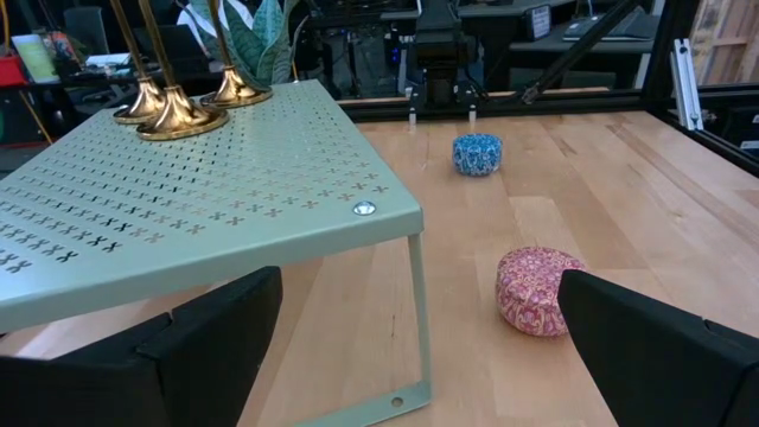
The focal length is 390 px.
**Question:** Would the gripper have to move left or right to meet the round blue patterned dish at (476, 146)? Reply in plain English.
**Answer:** To bring the tool in line with the round blue patterned dish, nudge it right.

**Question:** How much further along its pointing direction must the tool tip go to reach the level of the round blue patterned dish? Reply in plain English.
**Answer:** Looking down the gripper's axis, the fingertips are behind the round blue patterned dish by 39.3 cm.

